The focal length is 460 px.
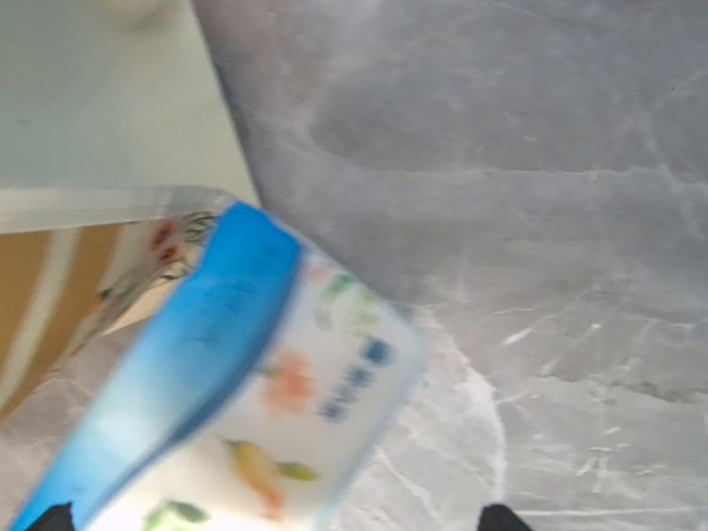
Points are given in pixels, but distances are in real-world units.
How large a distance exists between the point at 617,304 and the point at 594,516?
7.5cm

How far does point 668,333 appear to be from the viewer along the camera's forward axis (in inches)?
7.66

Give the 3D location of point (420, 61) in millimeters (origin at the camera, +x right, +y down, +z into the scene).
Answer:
(28, -86, 216)

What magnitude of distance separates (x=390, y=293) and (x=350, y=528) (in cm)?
9.4

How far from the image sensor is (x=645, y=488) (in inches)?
7.44

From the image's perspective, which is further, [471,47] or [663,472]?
[471,47]

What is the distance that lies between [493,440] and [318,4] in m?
0.20

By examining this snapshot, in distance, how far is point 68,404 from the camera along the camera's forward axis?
0.704 ft

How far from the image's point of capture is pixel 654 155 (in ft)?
0.66

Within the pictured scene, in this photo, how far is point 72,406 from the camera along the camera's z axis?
21.4cm

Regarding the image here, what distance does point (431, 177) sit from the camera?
0.21 m

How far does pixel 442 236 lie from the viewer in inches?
8.13

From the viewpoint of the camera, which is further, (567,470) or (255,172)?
(255,172)

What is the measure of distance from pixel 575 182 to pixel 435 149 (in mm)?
56

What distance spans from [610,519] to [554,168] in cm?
12.7

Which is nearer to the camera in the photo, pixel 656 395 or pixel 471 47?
pixel 656 395

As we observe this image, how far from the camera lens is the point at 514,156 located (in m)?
0.21

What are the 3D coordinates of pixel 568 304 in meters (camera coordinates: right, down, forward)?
(0.082, 0.015, 0.199)

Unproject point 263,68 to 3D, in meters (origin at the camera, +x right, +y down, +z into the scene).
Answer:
(-0.046, -0.091, 0.224)

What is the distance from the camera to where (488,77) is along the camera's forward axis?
212 mm

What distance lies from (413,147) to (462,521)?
146mm
